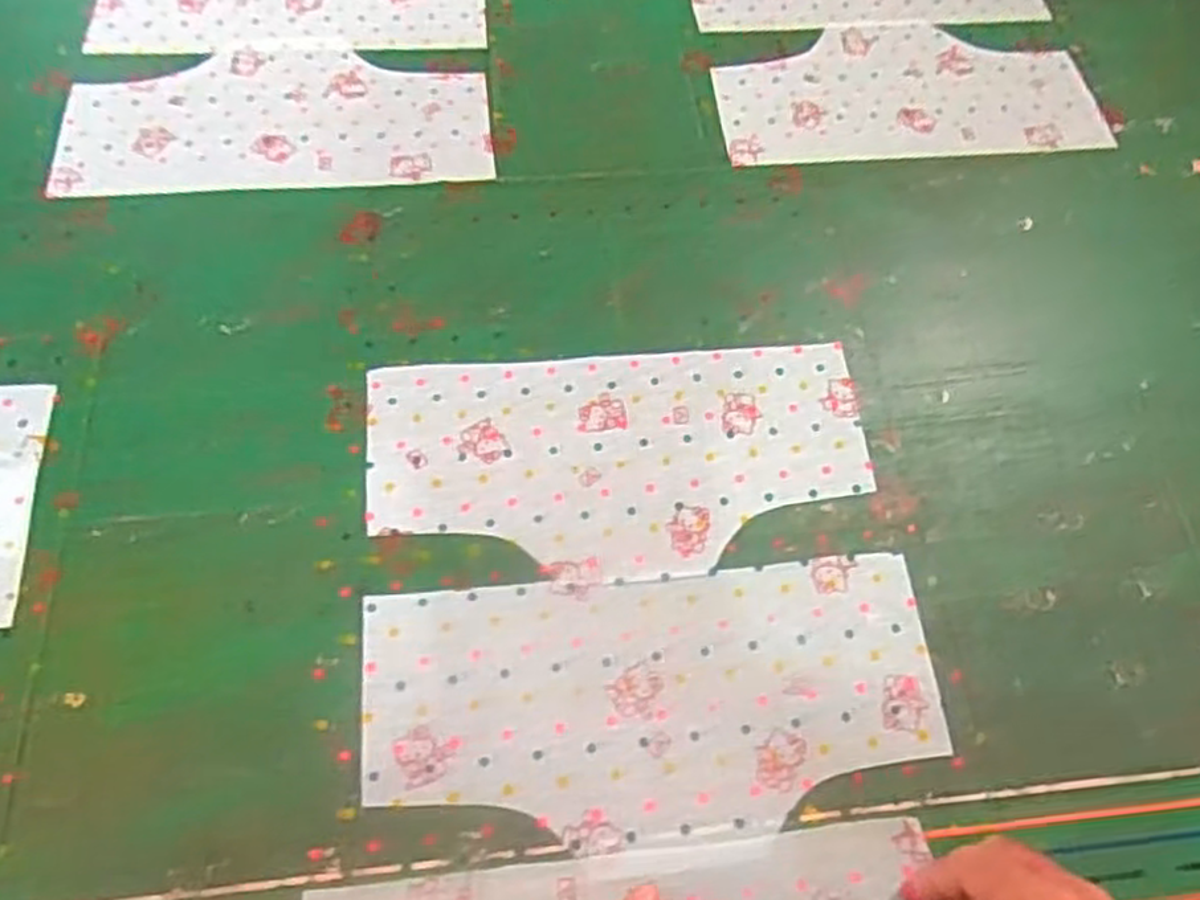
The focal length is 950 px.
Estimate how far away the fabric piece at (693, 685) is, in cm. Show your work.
Edge pixels: (362, 734), (938, 685)
Actual size ~ 32.7 cm
Size in the image = sqrt((938 - 362)**2 + (734 - 685)**2) = 578 px
Distance from the camera = focal length * actual size / size in the image = 950 * 32.7 / 578 = 53.7 cm
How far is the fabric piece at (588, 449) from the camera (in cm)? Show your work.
Edge pixels: (364, 482), (869, 455)
Actual size ~ 32.7 cm
Size in the image = sqrt((869 - 364)**2 + (482 - 455)**2) = 506 px
Distance from the camera = focal length * actual size / size in the image = 950 * 32.7 / 506 = 61.4 cm
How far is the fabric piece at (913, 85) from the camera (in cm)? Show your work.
Edge pixels: (715, 101), (1086, 83)
Actual size ~ 31.8 cm
Size in the image = sqrt((1086 - 715)**2 + (101 - 83)**2) = 371 px
Distance from the camera = focal length * actual size / size in the image = 950 * 31.8 / 371 = 81.4 cm
